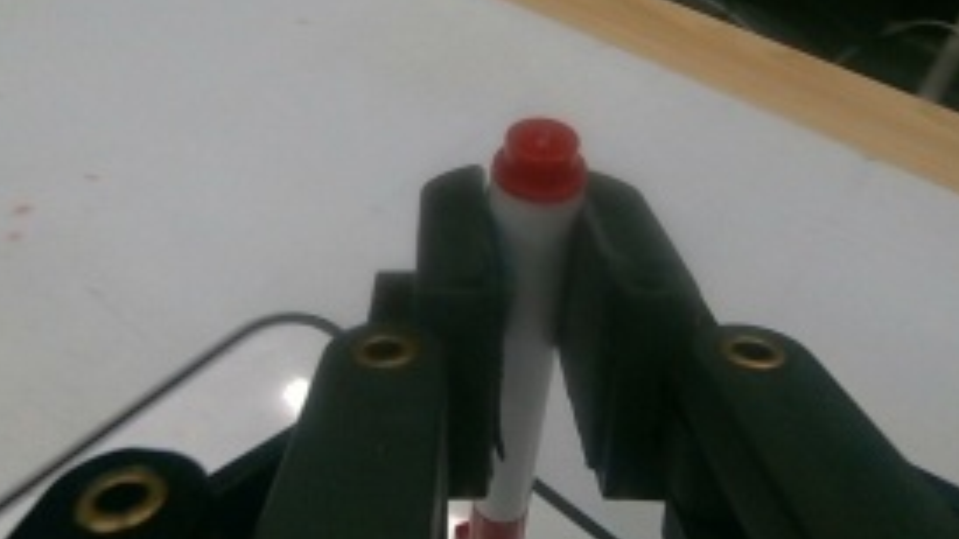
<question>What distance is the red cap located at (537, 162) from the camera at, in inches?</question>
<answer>Approximately 3.5 in.</answer>
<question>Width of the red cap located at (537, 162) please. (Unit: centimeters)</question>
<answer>Approximately 1.0 cm.</answer>
